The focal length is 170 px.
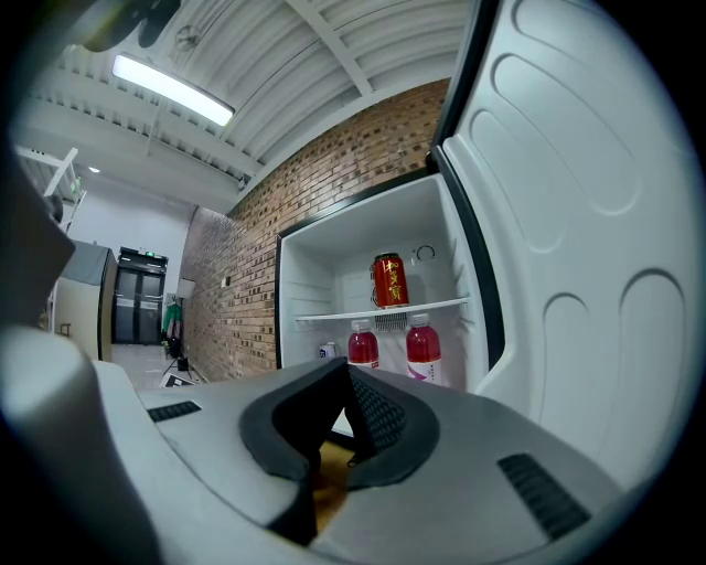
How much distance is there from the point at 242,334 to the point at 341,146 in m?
1.640

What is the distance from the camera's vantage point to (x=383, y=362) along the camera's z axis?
1.423 ft

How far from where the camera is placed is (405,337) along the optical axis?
0.414 m

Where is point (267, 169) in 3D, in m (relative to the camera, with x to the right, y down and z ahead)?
(-0.883, -1.129, 1.413)

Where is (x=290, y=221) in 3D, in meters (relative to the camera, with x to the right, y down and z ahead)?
(-0.430, -0.398, 1.062)

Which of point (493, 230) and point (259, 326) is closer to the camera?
point (493, 230)

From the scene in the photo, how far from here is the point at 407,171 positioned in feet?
2.260

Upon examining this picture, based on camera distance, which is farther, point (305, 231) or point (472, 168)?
point (305, 231)

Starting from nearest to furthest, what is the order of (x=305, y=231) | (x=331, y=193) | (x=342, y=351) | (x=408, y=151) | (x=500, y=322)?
1. (x=500, y=322)
2. (x=305, y=231)
3. (x=342, y=351)
4. (x=408, y=151)
5. (x=331, y=193)

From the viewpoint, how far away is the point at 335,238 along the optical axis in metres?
0.411

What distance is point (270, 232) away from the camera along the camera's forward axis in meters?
1.169

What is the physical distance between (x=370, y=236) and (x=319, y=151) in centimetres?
109.9

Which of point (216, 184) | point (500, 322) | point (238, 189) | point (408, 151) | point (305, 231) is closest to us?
point (500, 322)

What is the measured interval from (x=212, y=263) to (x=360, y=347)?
257.4 centimetres

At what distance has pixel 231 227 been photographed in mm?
1684

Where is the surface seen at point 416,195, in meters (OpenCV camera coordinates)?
(0.112, -0.150, 0.269)

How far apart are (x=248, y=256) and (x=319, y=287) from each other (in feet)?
3.894

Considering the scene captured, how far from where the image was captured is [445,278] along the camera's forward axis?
0.378 metres

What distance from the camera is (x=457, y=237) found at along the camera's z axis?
21.6 cm

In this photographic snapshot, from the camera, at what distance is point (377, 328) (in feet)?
1.489

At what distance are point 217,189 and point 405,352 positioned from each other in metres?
2.464

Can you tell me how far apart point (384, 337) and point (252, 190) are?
199.7cm
